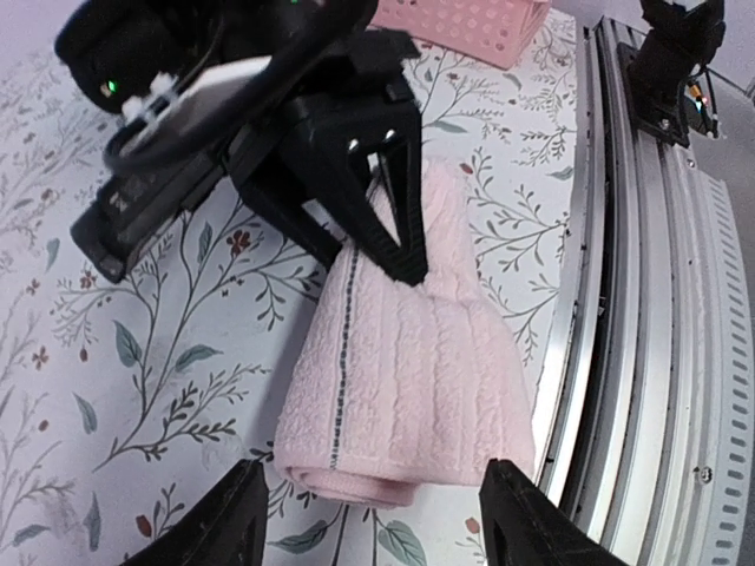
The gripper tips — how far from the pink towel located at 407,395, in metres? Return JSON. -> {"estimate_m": 0.041}
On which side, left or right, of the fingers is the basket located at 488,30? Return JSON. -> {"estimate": "right"}
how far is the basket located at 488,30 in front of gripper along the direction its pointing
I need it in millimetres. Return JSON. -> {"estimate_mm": 312}
